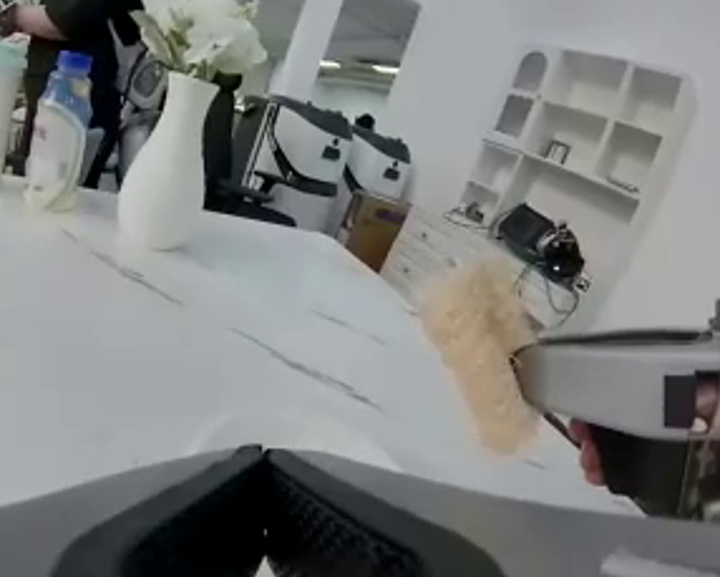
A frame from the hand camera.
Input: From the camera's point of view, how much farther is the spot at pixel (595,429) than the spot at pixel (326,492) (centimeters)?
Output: 9.3 centimetres
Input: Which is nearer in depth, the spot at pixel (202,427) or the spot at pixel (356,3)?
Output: The spot at pixel (202,427)
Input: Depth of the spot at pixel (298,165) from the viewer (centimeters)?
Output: 215.7 centimetres
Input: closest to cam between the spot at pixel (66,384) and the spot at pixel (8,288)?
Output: The spot at pixel (66,384)
